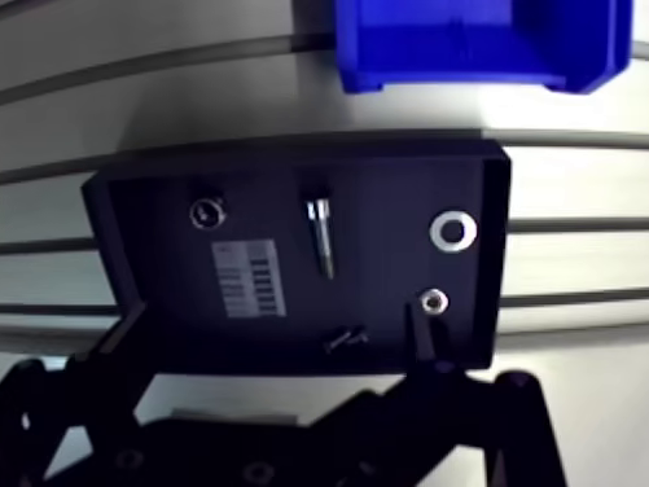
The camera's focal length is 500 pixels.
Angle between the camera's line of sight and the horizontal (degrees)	61
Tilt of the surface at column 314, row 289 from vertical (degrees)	89
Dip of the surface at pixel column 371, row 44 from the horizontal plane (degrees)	64
